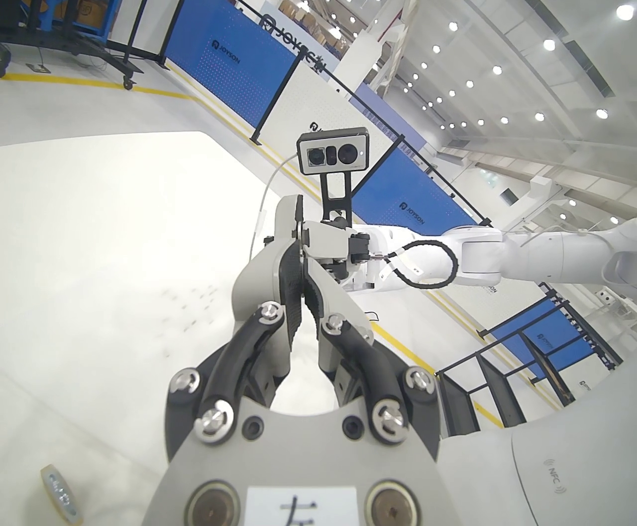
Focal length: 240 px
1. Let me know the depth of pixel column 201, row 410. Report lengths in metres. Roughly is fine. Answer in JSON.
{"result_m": 0.06}
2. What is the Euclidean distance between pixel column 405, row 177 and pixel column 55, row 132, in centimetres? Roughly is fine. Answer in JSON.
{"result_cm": 289}
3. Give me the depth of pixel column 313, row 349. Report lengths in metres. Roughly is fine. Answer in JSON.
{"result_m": 0.42}
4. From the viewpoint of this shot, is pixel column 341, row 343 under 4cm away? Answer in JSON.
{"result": false}
